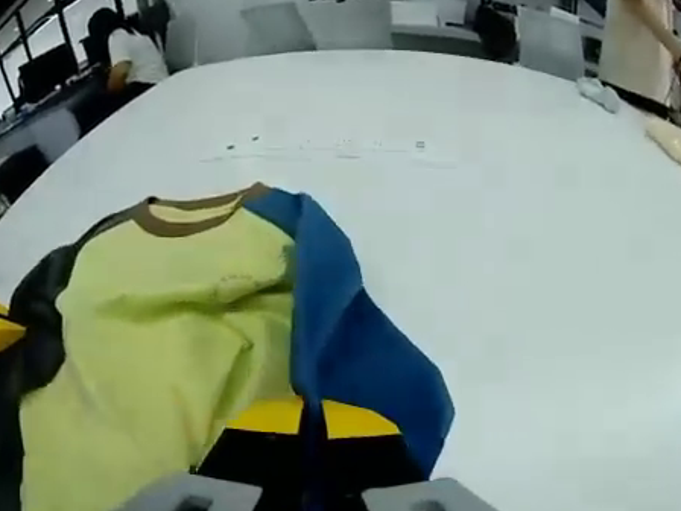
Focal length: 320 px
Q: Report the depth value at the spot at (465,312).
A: Roughly 0.198 metres.
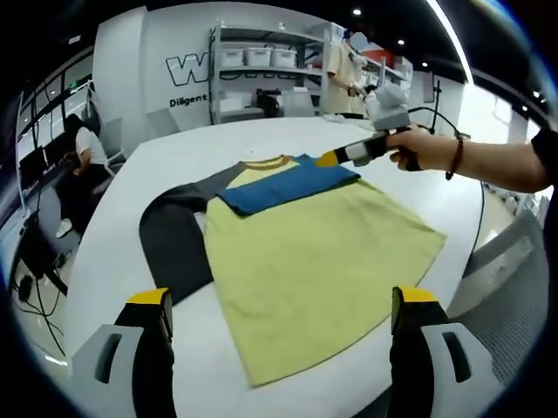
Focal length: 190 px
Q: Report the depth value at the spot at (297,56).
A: Roughly 2.242 metres.
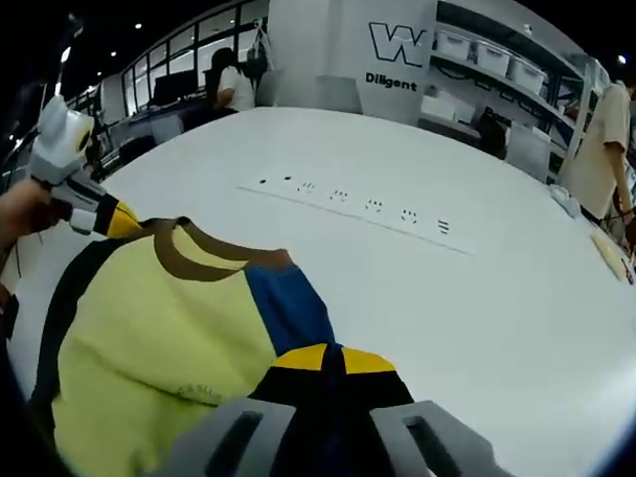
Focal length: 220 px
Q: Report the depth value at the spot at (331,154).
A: Roughly 0.360 metres.
